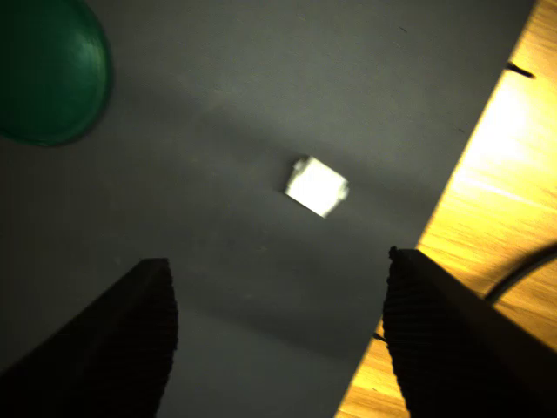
[request] open gripper how much for the terminal (cm)? Round it.
[reply] Roughly 3 cm
[request] What's the distance between the lid @ (48,70) and the terminal @ (318,186) (cm)? Round it.
[reply] Roughly 14 cm
[request] Estimate how far from the lens the terminal is. Measure in cm. Round it.
[reply] Roughly 25 cm
